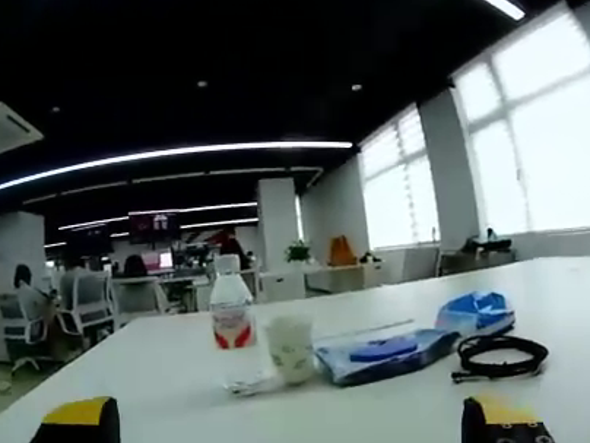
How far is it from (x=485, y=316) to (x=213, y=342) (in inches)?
21.20

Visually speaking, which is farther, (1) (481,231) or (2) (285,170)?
(2) (285,170)

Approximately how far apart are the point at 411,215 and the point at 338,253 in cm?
114.0

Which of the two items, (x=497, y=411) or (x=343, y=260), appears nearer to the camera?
(x=497, y=411)

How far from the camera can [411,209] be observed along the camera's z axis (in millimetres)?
3956

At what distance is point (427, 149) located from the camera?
3.492 meters

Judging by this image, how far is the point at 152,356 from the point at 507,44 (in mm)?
3328

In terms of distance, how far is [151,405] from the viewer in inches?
12.24

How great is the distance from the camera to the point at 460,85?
280.3 cm

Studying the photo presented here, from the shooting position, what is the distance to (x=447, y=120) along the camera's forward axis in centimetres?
306.4

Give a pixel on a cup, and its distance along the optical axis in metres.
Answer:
[289,348], 0.363 metres

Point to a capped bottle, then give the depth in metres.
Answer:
[231,312], 0.351 metres

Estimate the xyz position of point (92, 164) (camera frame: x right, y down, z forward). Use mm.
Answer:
(-2893, -908, 3748)

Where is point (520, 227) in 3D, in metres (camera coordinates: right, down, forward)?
(1.998, -0.014, 2.231)

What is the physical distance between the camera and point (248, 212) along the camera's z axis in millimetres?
5877

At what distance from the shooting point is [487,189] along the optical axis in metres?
2.643

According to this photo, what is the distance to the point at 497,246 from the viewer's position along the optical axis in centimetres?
213.1

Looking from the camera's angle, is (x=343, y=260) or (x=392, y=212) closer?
(x=343, y=260)

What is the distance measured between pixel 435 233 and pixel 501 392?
353.4 centimetres
